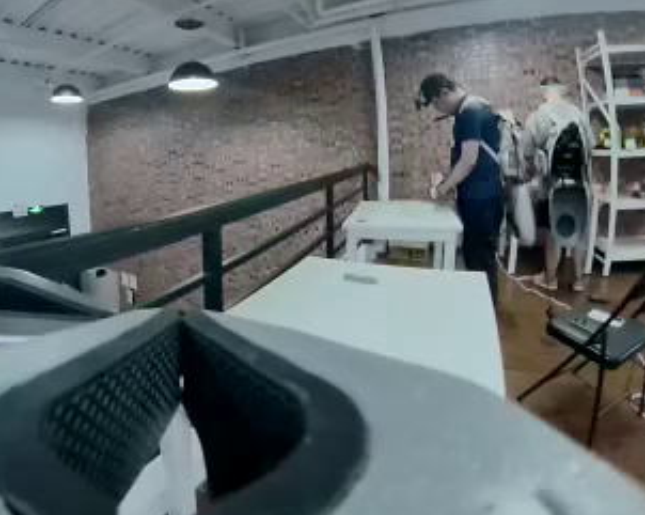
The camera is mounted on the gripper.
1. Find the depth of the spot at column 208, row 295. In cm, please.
112.7
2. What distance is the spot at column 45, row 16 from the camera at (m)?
2.058
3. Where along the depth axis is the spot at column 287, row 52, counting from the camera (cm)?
358.1
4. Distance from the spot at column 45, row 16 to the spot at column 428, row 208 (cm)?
442.9
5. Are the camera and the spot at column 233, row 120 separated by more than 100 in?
yes
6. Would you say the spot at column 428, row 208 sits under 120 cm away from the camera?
no
